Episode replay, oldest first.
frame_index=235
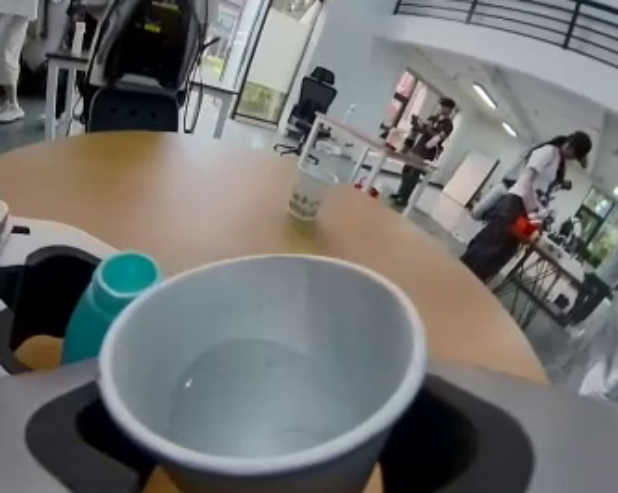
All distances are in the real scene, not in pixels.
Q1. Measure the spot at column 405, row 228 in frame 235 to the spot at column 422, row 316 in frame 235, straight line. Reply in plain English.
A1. That's roughly 0.328 m.

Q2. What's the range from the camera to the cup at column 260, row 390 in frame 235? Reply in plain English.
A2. I'd say 0.115 m.

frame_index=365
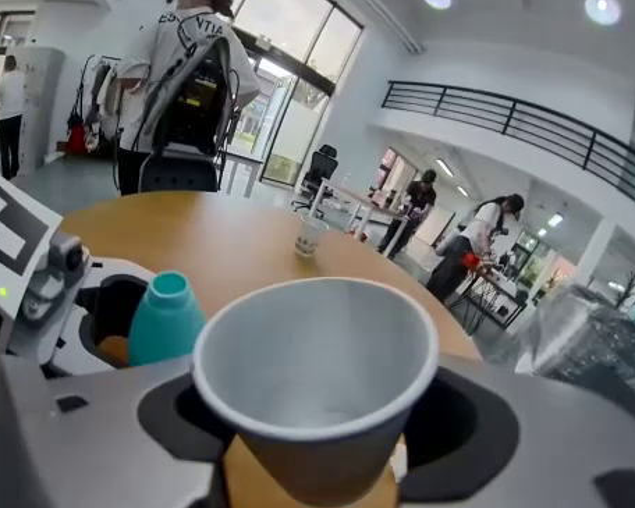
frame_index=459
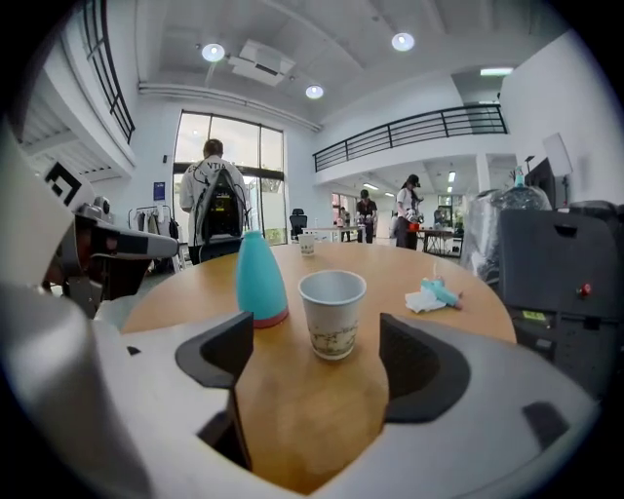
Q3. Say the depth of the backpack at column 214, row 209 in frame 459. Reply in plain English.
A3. Roughly 0.823 m.

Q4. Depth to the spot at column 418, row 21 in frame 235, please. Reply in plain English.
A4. It's roughly 3.704 m from the lens.

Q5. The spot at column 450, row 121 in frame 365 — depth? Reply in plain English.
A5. Roughly 3.224 m.

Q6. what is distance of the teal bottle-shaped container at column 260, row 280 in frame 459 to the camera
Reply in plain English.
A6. The camera is 0.194 m from the teal bottle-shaped container at column 260, row 280 in frame 459.

